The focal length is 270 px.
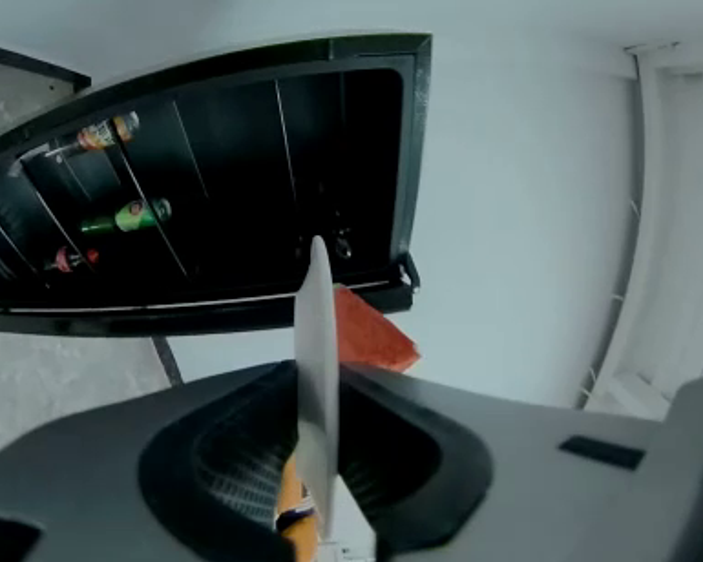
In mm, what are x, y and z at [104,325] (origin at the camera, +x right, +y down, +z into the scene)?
(-450, 104, 400)

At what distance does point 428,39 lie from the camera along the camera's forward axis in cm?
19.1

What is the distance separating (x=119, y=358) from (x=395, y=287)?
48.11 inches

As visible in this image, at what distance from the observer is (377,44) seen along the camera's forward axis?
0.19 m

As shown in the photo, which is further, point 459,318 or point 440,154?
point 459,318

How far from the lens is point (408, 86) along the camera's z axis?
0.747 feet

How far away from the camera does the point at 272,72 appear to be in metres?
0.19

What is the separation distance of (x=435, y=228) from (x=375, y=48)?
0.84 m

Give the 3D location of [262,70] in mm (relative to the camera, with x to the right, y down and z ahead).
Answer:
(-76, -186, 190)

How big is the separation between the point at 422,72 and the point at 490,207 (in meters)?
0.90

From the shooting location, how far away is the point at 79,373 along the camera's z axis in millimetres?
715

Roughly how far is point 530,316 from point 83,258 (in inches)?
64.65

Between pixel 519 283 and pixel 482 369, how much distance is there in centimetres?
46.9

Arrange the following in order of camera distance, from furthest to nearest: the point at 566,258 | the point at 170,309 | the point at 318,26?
the point at 566,258 > the point at 318,26 > the point at 170,309

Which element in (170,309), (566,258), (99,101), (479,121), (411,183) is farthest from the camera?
(566,258)

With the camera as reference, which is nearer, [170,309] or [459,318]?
[170,309]

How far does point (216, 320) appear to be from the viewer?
412mm

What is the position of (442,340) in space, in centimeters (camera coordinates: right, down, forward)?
(40.1, 26.6, 122.1)

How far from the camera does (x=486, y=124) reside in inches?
33.38

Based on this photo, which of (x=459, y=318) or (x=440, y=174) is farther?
(x=459, y=318)

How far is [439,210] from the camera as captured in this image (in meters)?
0.96

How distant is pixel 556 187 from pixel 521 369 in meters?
0.94

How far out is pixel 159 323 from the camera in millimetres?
407
